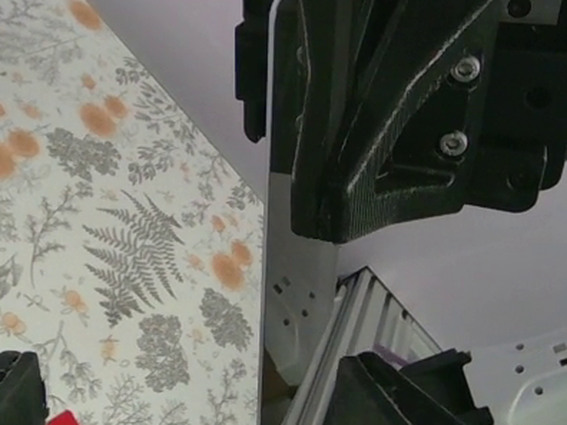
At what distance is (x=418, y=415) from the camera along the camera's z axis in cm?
7.3

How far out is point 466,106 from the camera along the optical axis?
169 mm

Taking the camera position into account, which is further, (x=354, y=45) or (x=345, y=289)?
(x=345, y=289)

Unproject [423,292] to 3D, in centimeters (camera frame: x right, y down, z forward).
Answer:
(17.1, 9.9, 83.2)

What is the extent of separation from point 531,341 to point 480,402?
57 millimetres

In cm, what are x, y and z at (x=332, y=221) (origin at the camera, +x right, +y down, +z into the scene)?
(0.9, 0.1, 12.6)

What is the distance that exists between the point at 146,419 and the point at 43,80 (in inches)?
12.77

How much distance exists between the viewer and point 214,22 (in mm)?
750

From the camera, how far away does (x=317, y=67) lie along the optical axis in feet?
0.459

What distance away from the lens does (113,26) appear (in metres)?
0.783

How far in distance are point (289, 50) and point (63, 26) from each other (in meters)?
0.575

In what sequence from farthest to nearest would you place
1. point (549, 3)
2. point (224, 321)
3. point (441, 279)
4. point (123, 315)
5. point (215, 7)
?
point (441, 279) → point (215, 7) → point (224, 321) → point (123, 315) → point (549, 3)

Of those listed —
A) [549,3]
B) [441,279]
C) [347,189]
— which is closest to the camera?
[347,189]

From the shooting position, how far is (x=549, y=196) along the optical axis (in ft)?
2.423

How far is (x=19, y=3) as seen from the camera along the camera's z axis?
597mm

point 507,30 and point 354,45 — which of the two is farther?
point 507,30

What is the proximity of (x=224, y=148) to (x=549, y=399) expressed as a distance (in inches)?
17.05

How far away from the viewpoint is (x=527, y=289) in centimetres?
78.9

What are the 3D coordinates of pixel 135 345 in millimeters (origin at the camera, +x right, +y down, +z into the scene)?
(-114, 102, 471)

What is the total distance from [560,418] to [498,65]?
0.350 meters

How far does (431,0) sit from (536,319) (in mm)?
716

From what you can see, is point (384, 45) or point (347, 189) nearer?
point (347, 189)

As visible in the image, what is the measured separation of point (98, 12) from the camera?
768mm
